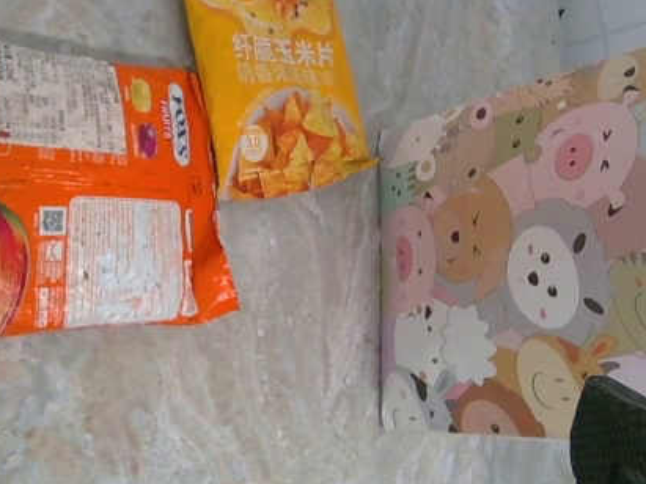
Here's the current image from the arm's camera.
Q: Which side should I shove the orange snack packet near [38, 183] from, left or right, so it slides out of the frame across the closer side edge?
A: right
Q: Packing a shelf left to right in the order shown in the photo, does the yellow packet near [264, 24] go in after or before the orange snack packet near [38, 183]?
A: after
